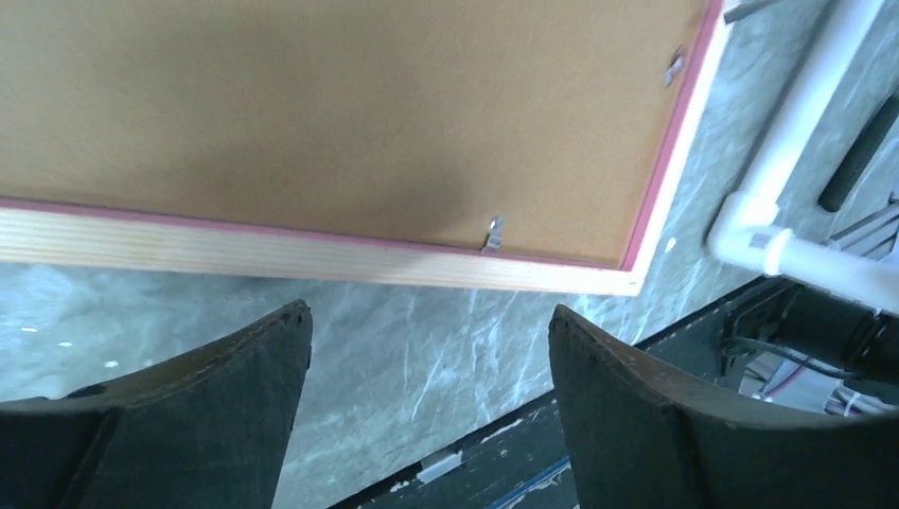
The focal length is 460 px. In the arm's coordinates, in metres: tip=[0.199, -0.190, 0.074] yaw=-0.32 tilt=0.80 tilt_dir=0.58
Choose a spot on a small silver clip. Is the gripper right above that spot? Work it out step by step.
Small silver clip: pixel (494, 232)
Going straight down, the gripper lands at: (370, 270)
Offset right in the picture ≈ 0.065 m
Offset up in the picture ≈ 0.009 m
Picture right, in the arm's axes = (cos(yaw), sin(yaw)) = (cos(-0.32), sin(-0.32)) = (0.949, -0.315)
Picture up, in the arm's axes = (-sin(yaw), cos(yaw)) = (0.315, 0.949)
Move = offset right × picture right + offset up × picture up = 0.065 × (0.949, -0.315) + 0.009 × (0.315, 0.949) = (0.065, -0.012) m
New position = tip + move = (0.199, -0.190) + (0.065, -0.012) = (0.264, -0.202) m
Length of the move = √(0.065² + (-0.012)²) = 0.066 m
Lined up (within 0.02 m)? 0.066 ≥ 0.02, so no
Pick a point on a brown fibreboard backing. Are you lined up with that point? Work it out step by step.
Brown fibreboard backing: pixel (388, 119)
Going straight down, the gripper lands at: (370, 270)
Offset right in the picture ≈ 0.012 m
Offset up in the picture ≈ 0.060 m
Picture right, in the arm's axes = (cos(yaw), sin(yaw)) = (cos(-0.32), sin(-0.32)) = (0.949, -0.315)
Picture up, in the arm's axes = (-sin(yaw), cos(yaw)) = (0.315, 0.949)
Move = offset right × picture right + offset up × picture up = 0.012 × (0.949, -0.315) + 0.060 × (0.315, 0.949) = (0.030, 0.053) m
New position = tip + move = (0.199, -0.190) + (0.030, 0.053) = (0.229, -0.137) m
Length of the move = √(0.030² + 0.053²) = 0.061 m
Lined up (within 0.02 m)? 0.061 ≥ 0.02, so no
